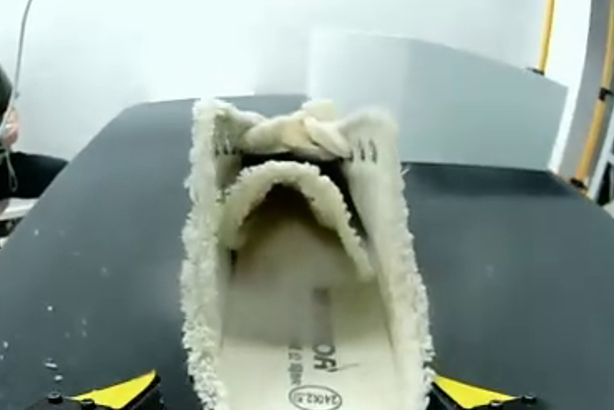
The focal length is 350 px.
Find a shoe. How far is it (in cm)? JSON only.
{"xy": [302, 294], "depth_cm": 14.0}
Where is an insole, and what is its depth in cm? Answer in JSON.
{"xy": [306, 370], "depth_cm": 11.6}
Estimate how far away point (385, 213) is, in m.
0.12
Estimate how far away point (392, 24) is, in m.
1.33
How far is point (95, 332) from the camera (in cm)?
15.7
